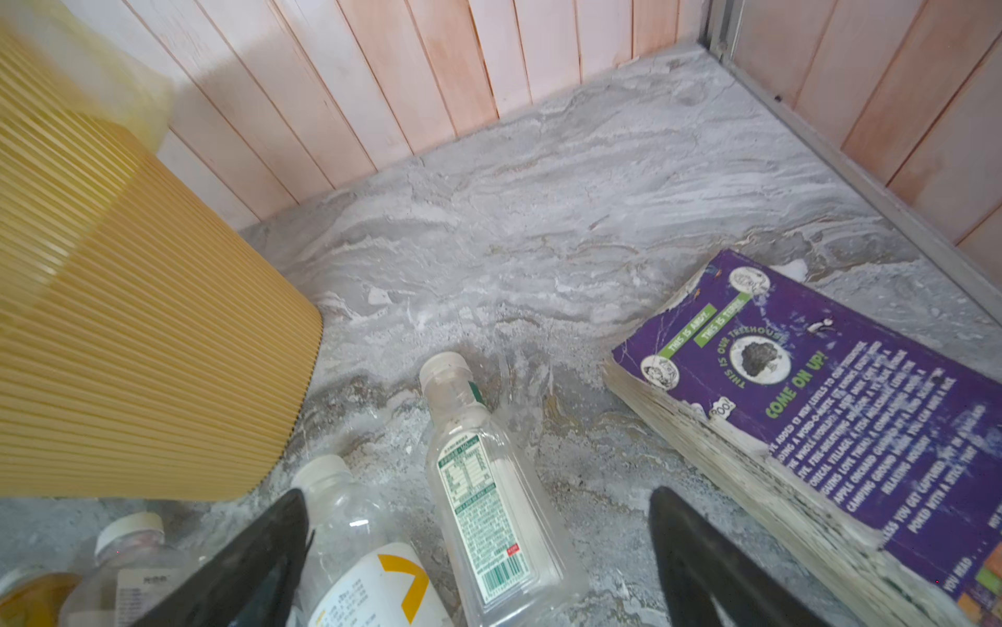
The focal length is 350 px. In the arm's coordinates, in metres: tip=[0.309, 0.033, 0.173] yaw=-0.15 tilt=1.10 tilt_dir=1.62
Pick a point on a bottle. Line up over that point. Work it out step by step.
Bottle: pixel (516, 565)
Spot straight below the gripper: (546, 531)
Gap right in the image ≈ -0.014 m
Gap up in the image ≈ -0.012 m
Image right, in the arm's axes = (cos(yaw), sin(yaw)) = (cos(-0.15), sin(-0.15)) = (0.989, -0.149)
Image up, in the arm's axes = (-sin(yaw), cos(yaw)) = (0.149, 0.989)
Move = gap right × image right + gap up × image up = -0.014 × (0.989, -0.149) + (-0.012) × (0.149, 0.989) = (-0.016, -0.010) m
New position = tip + move = (0.309, 0.033) + (-0.016, -0.010) = (0.293, 0.023) m
Length of the move = √((-0.016)² + (-0.010)²) = 0.019 m
Lined up before the move (within 0.02 m)? 0.019 < 0.02, so yes
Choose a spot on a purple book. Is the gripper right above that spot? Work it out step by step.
Purple book: pixel (871, 414)
Spot straight below the gripper: (546, 531)
Gap right in the image ≈ 0.167 m
Gap up in the image ≈ 0.046 m
Image right, in the arm's axes = (cos(yaw), sin(yaw)) = (cos(-0.15), sin(-0.15)) = (0.989, -0.149)
Image up, in the arm's axes = (-sin(yaw), cos(yaw)) = (0.149, 0.989)
Move = gap right × image right + gap up × image up = 0.167 × (0.989, -0.149) + 0.046 × (0.149, 0.989) = (0.172, 0.021) m
New position = tip + move = (0.309, 0.033) + (0.172, 0.021) = (0.481, 0.054) m
Length of the move = √(0.172² + 0.021²) = 0.173 m
Lined up (within 0.02 m)? 0.173 ≥ 0.02, so no
